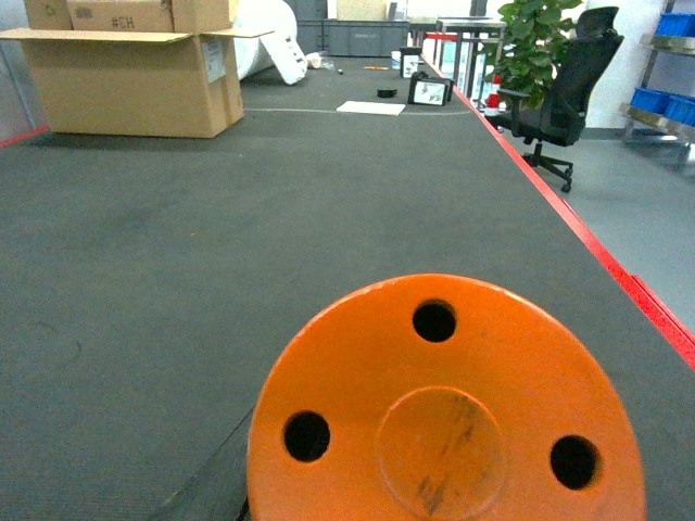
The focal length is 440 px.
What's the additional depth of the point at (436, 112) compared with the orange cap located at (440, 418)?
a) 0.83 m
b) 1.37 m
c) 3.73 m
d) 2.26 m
b

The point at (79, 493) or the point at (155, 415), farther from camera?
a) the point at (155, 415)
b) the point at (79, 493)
a

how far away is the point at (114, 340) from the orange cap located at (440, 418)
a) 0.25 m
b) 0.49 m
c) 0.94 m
b

